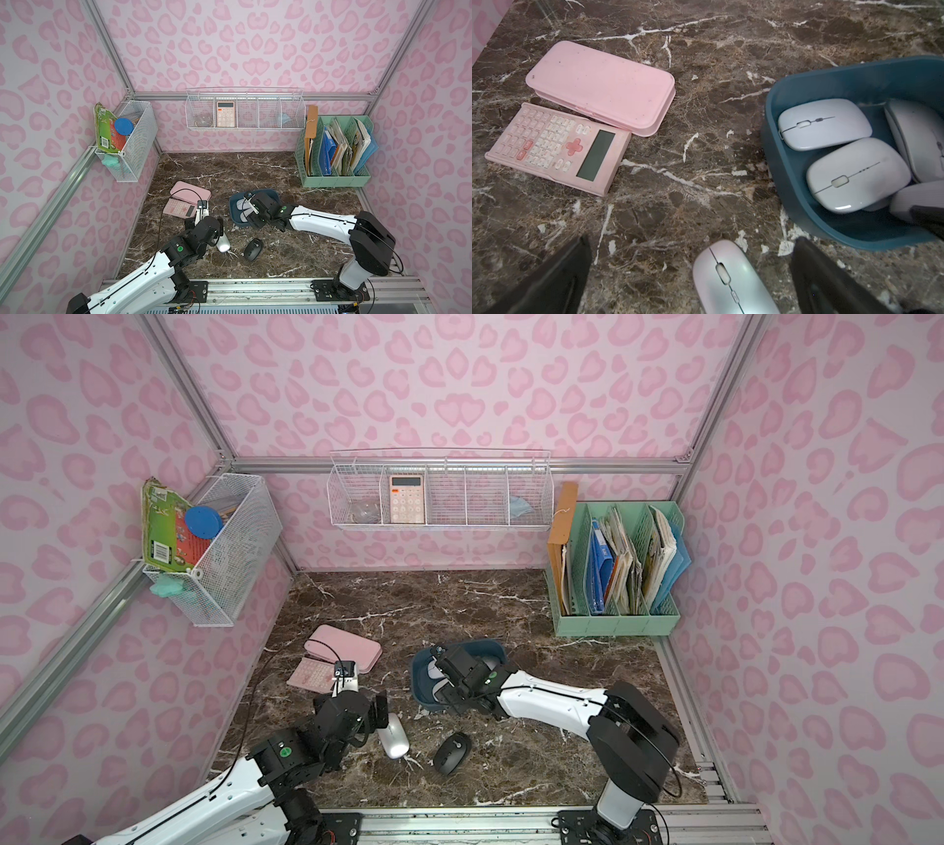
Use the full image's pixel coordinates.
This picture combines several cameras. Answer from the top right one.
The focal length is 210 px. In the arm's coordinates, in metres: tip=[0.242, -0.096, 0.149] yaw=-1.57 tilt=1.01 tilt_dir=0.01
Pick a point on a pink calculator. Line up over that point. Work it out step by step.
Pink calculator: pixel (560, 146)
Spot straight below the gripper: (689, 255)
Offset right in the picture ≈ -0.158 m
Offset up in the picture ≈ 0.109 m
Picture right, in the arm's axes = (cos(yaw), sin(yaw)) = (cos(-1.57), sin(-1.57)) = (0.001, -1.000)
Picture up, in the arm's axes = (-sin(yaw), cos(yaw)) = (1.000, 0.001)
Move = offset right × picture right + offset up × picture up = -0.158 × (0.001, -1.000) + 0.109 × (1.000, 0.001) = (0.109, 0.158) m
New position = tip + move = (0.242, -0.096) + (0.109, 0.158) = (0.351, 0.062) m
Distance to move = √(0.109² + 0.158²) = 0.192 m
Lined up before moving (within 0.02 m)? 0.192 ≥ 0.02, so no
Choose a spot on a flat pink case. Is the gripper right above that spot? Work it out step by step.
Flat pink case: pixel (603, 86)
Spot straight below the gripper: (689, 255)
Offset right in the picture ≈ -0.116 m
Offset up in the picture ≈ 0.183 m
Picture right, in the arm's axes = (cos(yaw), sin(yaw)) = (cos(-1.57), sin(-1.57)) = (0.001, -1.000)
Picture up, in the arm's axes = (-sin(yaw), cos(yaw)) = (1.000, 0.001)
Move = offset right × picture right + offset up × picture up = -0.116 × (0.001, -1.000) + 0.183 × (1.000, 0.001) = (0.183, 0.116) m
New position = tip + move = (0.242, -0.096) + (0.183, 0.116) = (0.425, 0.020) m
Distance to move = √(0.183² + 0.116²) = 0.217 m
Lined up (within 0.02 m)? 0.217 ≥ 0.02, so no
